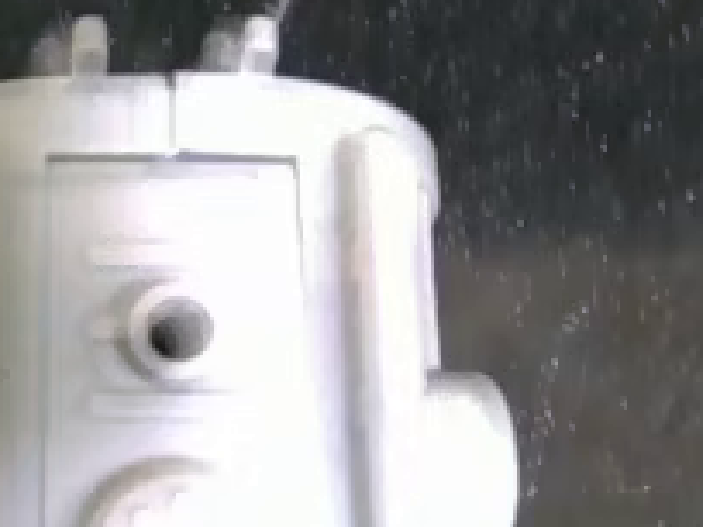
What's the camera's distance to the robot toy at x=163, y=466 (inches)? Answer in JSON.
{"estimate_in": 2.8}

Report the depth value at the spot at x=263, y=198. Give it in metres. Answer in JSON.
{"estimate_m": 0.081}

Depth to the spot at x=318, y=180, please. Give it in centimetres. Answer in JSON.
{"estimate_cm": 8.3}

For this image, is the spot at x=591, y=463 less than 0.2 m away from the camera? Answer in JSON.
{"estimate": true}

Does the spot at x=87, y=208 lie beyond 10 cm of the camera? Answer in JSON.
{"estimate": false}

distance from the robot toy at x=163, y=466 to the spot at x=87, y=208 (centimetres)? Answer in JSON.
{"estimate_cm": 1.9}

